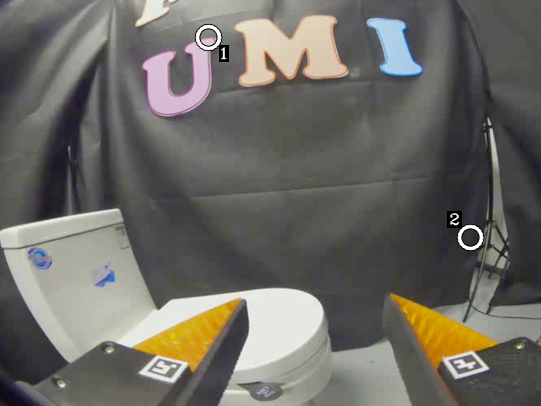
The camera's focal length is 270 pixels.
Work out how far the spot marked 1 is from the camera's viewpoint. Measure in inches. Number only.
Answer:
32.7
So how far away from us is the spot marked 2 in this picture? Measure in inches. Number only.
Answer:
31.2
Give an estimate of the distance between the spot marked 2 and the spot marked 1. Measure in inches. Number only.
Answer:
53.4
